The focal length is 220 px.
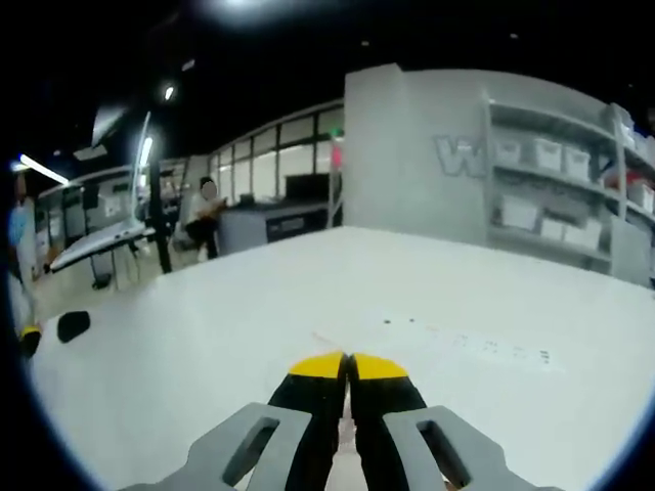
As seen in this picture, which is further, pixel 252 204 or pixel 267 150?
pixel 267 150

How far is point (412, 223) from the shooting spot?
2.423 metres

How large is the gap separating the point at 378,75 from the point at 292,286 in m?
2.933

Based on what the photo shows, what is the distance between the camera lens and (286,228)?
2.176 m

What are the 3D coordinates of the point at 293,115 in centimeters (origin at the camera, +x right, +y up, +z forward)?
(-91.9, 259.3, 339.5)

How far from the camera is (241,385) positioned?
0.166m

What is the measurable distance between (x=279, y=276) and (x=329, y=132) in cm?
348.9

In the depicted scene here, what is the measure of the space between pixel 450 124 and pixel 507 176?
882 mm

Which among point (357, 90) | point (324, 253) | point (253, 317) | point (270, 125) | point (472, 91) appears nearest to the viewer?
point (253, 317)

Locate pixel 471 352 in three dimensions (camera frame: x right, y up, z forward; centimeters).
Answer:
(15.7, -12.1, 20.9)

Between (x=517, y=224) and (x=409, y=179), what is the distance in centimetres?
131.8

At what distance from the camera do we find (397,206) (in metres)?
2.460

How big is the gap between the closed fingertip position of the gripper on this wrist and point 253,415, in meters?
0.088

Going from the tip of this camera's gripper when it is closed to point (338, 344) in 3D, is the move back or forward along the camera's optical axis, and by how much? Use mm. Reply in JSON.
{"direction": "forward", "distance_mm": 114}

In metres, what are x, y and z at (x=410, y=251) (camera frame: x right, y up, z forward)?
(0.212, 0.006, 0.646)

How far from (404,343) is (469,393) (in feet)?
0.344

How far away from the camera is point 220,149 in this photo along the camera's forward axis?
4579mm

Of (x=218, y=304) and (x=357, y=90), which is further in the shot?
(x=357, y=90)

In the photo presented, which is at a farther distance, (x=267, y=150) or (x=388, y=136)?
(x=267, y=150)

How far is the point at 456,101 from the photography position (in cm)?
182.5

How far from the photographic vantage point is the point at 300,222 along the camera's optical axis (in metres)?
2.325

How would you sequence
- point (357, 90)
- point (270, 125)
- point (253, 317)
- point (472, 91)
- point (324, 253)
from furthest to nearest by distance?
point (270, 125) → point (357, 90) → point (472, 91) → point (324, 253) → point (253, 317)

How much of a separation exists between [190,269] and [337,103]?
11.773 ft

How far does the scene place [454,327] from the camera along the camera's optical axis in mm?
261

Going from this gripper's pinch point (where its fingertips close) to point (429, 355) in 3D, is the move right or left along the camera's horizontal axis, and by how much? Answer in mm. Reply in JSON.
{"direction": "right", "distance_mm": 89}

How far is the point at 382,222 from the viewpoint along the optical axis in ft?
8.428

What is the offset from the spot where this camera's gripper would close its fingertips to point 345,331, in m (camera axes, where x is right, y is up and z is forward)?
(-0.007, -0.046, 0.138)
